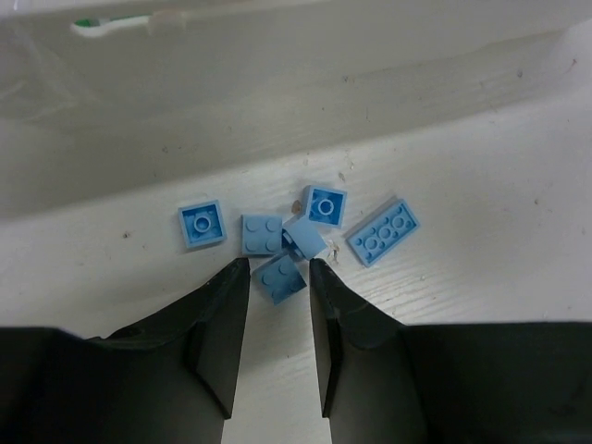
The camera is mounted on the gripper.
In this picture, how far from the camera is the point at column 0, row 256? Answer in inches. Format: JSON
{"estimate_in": 5.3}
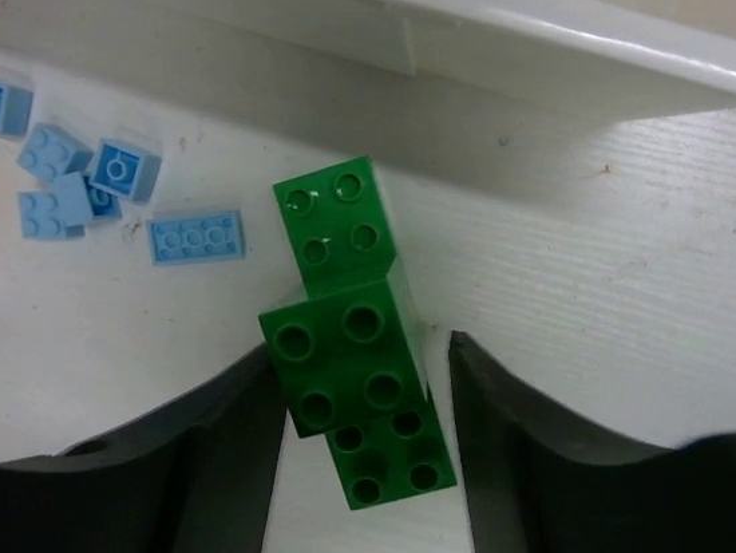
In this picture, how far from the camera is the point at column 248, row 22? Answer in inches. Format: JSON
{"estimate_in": 6.1}
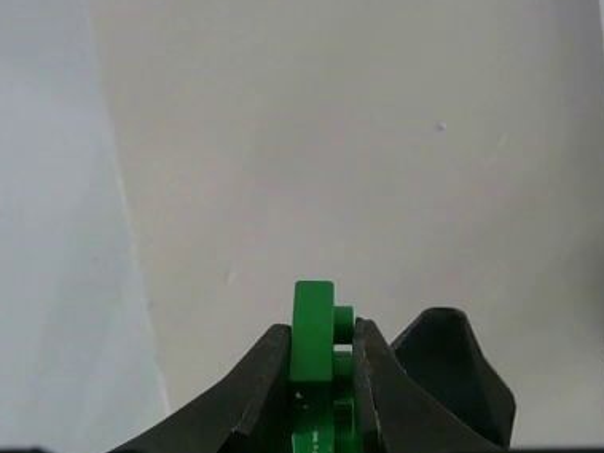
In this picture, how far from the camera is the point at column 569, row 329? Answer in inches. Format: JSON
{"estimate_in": 28.4}
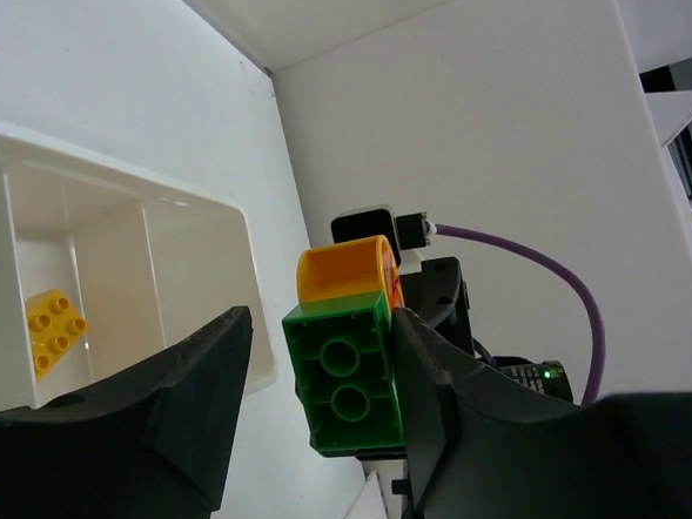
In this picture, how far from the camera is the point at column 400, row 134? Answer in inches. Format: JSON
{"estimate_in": 29.9}
